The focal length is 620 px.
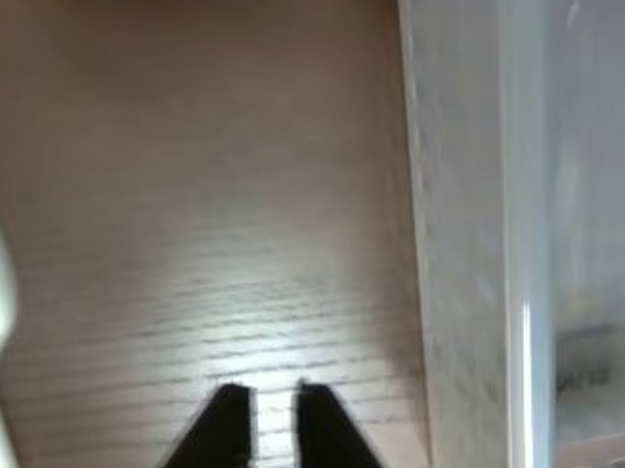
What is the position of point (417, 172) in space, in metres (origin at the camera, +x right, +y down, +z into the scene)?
(0.032, -0.019, 0.194)

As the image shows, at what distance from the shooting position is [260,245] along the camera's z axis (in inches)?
7.59

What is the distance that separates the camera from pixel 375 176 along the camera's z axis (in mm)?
193

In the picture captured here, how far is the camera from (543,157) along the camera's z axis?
0.201 metres

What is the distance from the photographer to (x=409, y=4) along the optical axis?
17.4 centimetres

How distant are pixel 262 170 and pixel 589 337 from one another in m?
0.132

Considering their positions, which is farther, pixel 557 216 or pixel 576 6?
pixel 557 216

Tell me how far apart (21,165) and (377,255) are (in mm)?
111

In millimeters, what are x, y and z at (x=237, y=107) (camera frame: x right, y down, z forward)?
(-22, -37, 177)

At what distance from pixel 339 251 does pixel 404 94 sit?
0.172ft

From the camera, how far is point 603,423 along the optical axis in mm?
241

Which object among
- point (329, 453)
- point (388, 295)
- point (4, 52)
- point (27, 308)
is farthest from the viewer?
point (388, 295)

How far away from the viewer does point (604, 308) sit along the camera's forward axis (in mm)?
225

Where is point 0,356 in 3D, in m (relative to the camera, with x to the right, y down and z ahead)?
(-0.097, 0.038, 0.187)

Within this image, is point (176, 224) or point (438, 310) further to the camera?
point (438, 310)

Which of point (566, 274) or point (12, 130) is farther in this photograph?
point (566, 274)

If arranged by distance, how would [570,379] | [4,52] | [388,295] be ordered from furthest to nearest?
[570,379]
[388,295]
[4,52]

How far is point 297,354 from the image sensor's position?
0.208m

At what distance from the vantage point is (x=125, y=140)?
174mm

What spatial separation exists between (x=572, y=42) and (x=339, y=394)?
0.135m

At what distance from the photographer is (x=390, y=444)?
0.227 metres

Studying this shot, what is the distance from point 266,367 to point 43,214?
0.086 metres
